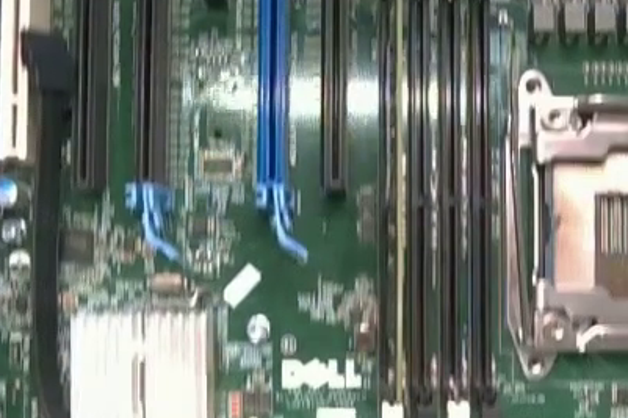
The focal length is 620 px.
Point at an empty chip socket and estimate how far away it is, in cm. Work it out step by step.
Position in the image: (619, 227)
Opposite edges: (617, 97), (620, 352)
Size in the image = sqrt((620 - 617)**2 + (352 - 97)**2) = 255 px
Actual size ~ 8.5 cm
Depth = focal length * actual size / size in the image = 620 * 8.5 / 255 = 20.7 cm
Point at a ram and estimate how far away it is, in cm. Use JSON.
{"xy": [400, 188], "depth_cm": 20.6}
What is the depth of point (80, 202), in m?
0.207
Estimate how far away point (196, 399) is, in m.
0.197
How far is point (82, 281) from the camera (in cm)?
20.6
